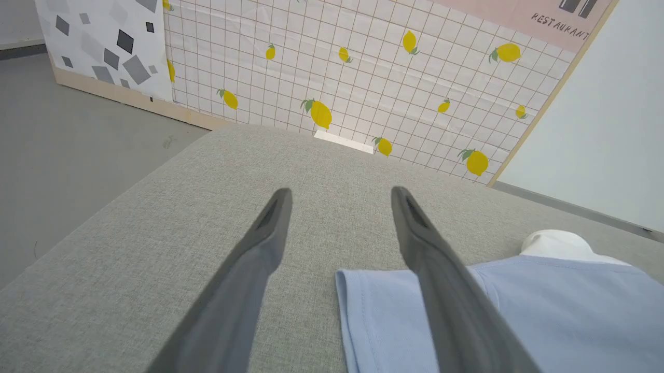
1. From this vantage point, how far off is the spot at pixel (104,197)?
approx. 64.3 cm
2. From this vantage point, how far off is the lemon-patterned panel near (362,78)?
approx. 77.9 cm
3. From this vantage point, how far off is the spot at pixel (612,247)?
approx. 34.9 cm
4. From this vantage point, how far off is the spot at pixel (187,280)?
approx. 18.3 cm
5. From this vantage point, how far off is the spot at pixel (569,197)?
approx. 105.7 cm
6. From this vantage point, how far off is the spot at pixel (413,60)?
approx. 73.0 cm
